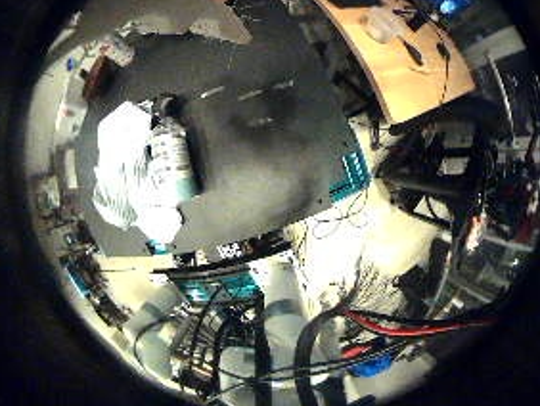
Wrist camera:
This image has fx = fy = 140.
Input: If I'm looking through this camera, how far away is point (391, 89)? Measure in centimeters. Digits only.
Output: 21.0
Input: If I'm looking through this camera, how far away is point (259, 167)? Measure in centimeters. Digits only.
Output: 27.3
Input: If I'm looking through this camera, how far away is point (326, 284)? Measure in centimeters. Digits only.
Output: 138.5
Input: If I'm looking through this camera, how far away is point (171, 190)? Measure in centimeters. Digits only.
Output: 23.0
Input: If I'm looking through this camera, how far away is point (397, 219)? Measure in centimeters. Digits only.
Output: 116.7
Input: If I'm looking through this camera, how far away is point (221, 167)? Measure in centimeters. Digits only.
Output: 27.6
